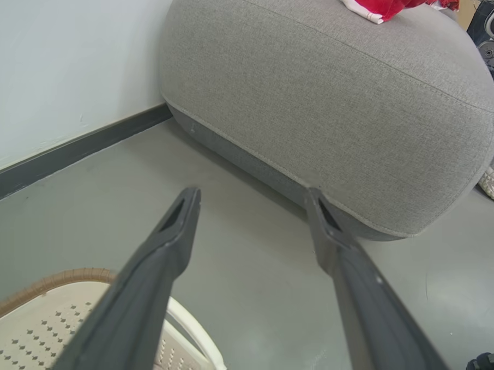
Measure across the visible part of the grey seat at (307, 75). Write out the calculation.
True size ~ 51.8 cm
Edges: (172, 4), (484, 168)
Size in the image = sqrt((484 - 172)**2 + (168 - 4)**2) = 352 px
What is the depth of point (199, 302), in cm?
37.8
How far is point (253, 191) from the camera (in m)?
0.554
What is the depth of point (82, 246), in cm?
38.2
